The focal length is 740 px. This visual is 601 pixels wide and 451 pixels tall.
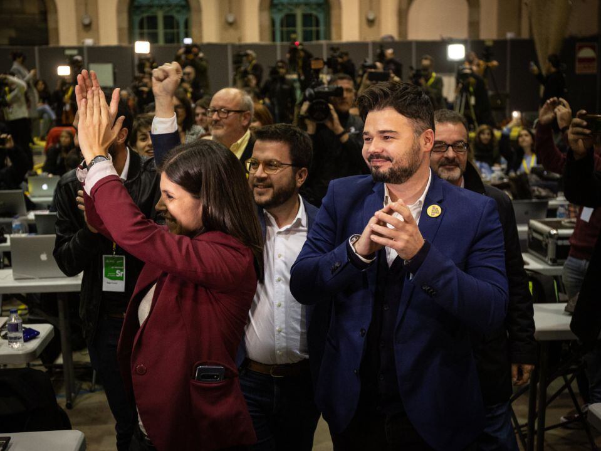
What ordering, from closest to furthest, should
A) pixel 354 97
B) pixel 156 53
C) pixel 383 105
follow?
pixel 383 105, pixel 354 97, pixel 156 53

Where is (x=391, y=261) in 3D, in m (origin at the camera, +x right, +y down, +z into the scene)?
(0.25, 0.10, 2.02)

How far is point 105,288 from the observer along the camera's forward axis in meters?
2.89

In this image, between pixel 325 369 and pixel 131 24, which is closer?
pixel 325 369

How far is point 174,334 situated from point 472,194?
0.89 meters

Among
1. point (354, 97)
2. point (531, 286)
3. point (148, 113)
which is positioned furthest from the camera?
point (354, 97)

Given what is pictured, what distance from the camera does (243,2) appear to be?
1920 cm

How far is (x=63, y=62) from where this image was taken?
16907 millimetres

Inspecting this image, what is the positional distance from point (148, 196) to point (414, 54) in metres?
15.0

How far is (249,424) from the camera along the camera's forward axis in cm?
203

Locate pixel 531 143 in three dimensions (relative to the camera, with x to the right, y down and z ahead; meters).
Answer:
(2.74, -0.97, 8.81)

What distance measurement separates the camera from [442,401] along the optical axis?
194 cm

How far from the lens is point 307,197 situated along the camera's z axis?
447cm

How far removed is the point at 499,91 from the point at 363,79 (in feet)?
37.8

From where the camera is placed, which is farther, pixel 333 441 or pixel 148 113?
pixel 148 113

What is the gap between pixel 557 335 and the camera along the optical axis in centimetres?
339

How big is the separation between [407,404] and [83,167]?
123 cm

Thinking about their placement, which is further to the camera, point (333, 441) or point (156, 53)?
point (156, 53)

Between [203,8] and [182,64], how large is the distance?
281 inches

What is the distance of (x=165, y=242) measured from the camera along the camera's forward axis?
188 centimetres

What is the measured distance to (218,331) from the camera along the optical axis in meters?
1.97

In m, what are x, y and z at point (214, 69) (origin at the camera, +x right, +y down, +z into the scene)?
(-2.01, -3.63, 17.11)

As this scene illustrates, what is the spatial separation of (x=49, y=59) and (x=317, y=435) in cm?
1494
